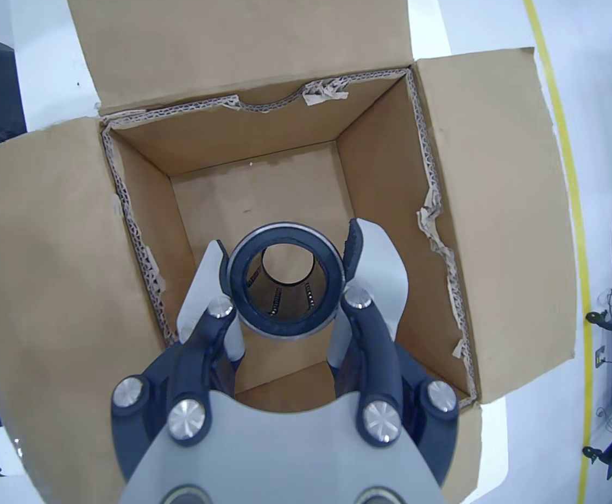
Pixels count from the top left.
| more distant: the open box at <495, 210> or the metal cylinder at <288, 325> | The open box. |
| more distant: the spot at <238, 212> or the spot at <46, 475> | The spot at <238, 212>. |
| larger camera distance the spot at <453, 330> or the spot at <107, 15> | The spot at <453, 330>. |
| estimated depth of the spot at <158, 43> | 14.0 cm. |
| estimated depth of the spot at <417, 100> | 20.1 cm. |
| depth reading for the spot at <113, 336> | 15.4 cm. |
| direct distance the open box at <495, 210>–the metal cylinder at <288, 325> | 21.0 cm. |
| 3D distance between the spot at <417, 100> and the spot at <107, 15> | 21.8 cm. |
